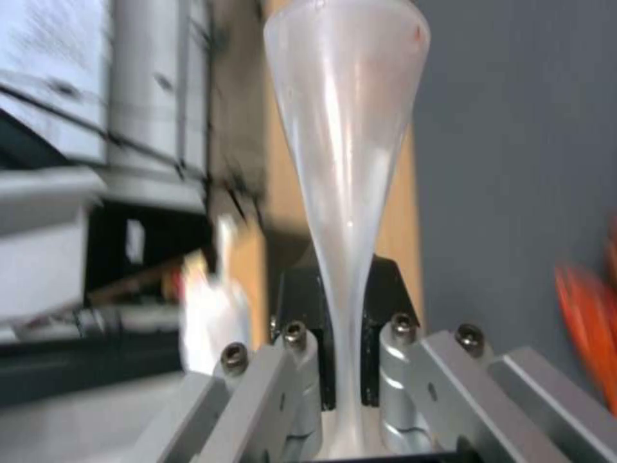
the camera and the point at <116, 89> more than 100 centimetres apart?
Yes.

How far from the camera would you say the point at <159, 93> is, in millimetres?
2330 millimetres.

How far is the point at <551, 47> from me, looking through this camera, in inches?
8.9 inches.

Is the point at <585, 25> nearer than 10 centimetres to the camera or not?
No.

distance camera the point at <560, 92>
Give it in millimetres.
221 millimetres.

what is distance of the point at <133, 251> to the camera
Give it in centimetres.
210.8 centimetres.

